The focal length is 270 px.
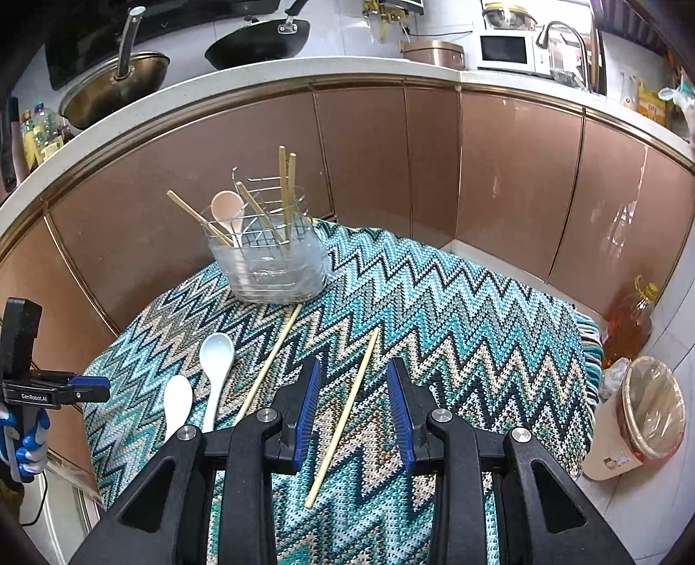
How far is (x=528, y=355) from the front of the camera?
9.32 inches

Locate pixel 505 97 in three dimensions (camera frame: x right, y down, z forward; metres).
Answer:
(0.488, -0.635, 0.573)

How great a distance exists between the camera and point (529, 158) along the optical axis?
2.113 ft

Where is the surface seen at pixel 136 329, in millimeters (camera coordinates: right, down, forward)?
(-355, 55, 330)

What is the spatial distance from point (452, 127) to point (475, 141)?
9.6cm

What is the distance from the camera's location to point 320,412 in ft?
0.744

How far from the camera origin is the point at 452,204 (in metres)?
0.970

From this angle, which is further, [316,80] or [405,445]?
[316,80]

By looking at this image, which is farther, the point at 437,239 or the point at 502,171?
the point at 437,239

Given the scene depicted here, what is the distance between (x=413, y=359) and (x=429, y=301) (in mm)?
88

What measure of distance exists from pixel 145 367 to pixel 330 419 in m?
0.273

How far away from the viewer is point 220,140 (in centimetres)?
37.1

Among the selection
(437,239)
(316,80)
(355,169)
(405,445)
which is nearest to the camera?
(405,445)

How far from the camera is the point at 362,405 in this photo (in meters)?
0.227

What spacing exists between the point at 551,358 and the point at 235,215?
0.406m

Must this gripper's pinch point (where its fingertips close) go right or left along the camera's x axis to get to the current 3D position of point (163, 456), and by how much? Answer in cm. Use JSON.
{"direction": "left", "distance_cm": 5.6}

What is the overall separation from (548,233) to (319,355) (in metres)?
0.889

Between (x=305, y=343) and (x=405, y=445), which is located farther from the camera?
(x=305, y=343)

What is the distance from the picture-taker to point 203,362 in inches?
10.49

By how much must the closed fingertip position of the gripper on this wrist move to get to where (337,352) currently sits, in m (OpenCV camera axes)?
(-0.017, 0.022, 0.148)

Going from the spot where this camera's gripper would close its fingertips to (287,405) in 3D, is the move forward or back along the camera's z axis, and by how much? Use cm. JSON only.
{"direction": "back", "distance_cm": 4.5}

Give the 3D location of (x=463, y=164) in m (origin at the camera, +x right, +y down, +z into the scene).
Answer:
(0.415, -0.494, 0.859)

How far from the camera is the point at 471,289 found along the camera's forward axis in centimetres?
32.5

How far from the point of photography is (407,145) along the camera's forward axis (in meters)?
0.668

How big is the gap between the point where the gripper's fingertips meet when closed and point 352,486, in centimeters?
12.0

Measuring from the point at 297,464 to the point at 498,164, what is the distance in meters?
0.997

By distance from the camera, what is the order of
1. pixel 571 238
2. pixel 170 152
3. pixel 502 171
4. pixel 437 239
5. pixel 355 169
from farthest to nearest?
pixel 437 239 > pixel 502 171 > pixel 571 238 > pixel 355 169 > pixel 170 152
